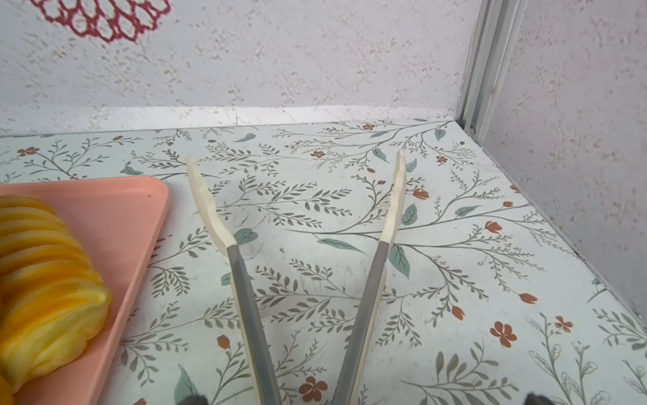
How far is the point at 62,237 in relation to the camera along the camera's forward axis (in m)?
0.232

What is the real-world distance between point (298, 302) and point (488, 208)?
201 millimetres

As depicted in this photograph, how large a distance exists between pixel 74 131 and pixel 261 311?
0.384 meters

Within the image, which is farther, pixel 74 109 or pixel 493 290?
pixel 74 109

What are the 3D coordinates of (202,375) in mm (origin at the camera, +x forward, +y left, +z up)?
(192, 68, -93)

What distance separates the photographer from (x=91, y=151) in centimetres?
39.1

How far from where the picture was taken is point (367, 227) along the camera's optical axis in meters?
0.285

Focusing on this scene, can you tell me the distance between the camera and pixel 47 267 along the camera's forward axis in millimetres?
201

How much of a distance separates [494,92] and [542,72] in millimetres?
85

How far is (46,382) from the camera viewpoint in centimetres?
19.1

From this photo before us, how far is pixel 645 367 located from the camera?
0.567 feet

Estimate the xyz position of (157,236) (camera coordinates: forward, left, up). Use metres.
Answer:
(0.273, 0.127, -0.026)

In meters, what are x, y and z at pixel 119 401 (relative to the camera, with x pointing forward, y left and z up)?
(0.183, 0.107, -0.100)

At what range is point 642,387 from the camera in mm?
165

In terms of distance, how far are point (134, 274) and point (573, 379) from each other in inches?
11.26

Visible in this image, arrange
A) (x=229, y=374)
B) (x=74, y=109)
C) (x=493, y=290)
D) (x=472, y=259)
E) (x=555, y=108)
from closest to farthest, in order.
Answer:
1. (x=229, y=374)
2. (x=493, y=290)
3. (x=472, y=259)
4. (x=555, y=108)
5. (x=74, y=109)

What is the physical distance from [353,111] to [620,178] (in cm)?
33.1

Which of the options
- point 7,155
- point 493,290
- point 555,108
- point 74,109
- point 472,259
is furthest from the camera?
point 74,109

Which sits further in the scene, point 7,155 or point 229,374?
point 7,155

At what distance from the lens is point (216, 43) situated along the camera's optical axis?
0.432 m

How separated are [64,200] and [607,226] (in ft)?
1.629

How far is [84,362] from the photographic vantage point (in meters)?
0.198

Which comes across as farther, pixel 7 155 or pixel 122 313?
pixel 7 155
